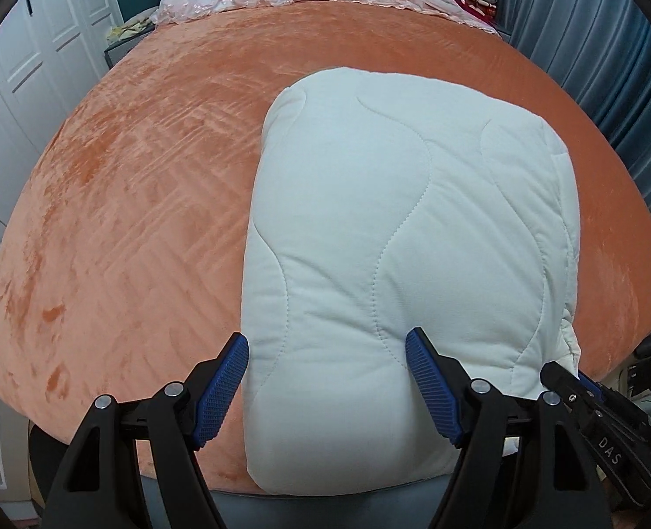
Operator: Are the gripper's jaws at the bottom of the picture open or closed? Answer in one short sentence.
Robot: The gripper's jaws are open.
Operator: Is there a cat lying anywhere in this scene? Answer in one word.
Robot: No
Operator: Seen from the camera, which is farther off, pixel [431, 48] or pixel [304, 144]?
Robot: Pixel [431, 48].
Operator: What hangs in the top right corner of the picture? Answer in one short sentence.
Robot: It is a grey-blue curtain hanging in folds.
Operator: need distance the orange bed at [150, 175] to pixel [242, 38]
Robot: 53.6 cm.
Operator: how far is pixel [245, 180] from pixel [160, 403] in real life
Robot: 25.7 cm.
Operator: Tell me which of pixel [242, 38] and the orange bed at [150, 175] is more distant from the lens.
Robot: Pixel [242, 38].
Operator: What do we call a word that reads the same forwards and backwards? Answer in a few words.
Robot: A palindrome
